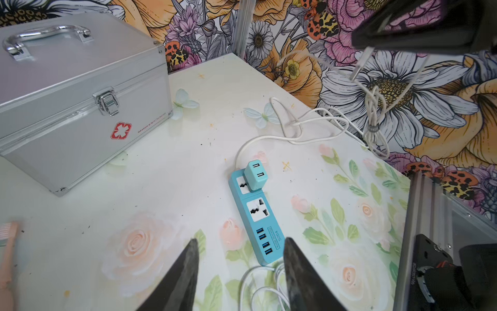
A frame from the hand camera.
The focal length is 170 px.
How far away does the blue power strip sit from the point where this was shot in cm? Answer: 30.3
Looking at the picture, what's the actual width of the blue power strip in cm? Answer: 5.6
